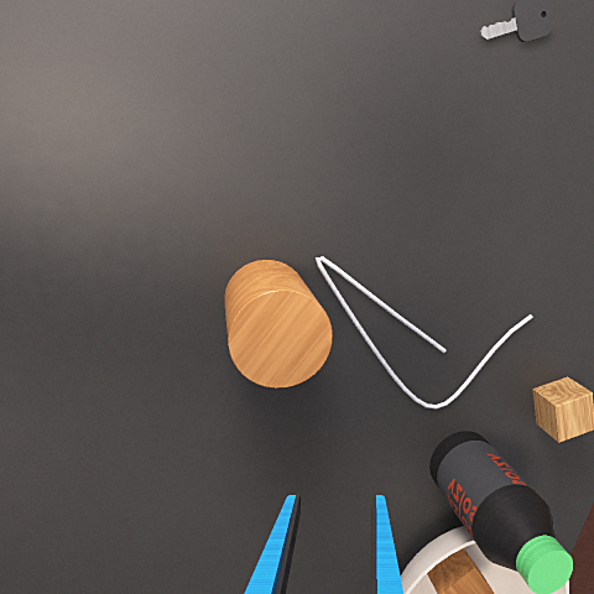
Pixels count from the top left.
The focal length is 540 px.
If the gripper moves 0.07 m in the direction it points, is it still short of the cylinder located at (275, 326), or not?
yes
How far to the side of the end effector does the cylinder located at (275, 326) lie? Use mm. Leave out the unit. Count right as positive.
-39
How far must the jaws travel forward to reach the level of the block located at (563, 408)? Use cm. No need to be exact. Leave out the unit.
23
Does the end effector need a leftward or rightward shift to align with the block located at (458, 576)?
right
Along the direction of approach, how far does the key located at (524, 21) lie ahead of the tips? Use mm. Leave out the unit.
257
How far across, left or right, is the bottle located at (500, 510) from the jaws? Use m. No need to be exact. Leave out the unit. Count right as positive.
0.09
